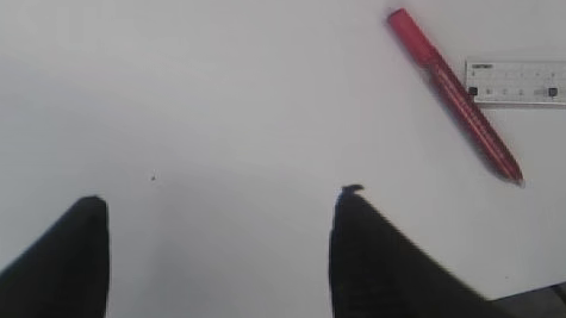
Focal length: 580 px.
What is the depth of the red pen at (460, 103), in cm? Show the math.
True size ≈ 13.1 cm
Edge pixels: (394, 11), (517, 184)
Size in the image = √((517 − 394)² + (184 − 11)²) = 212 px
Distance = focal length × true size ÷ size in the image = 580 × 13.1 ÷ 212 = 35.8 cm
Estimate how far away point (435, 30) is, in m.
0.35
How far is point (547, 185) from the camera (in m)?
0.36
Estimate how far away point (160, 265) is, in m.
0.32
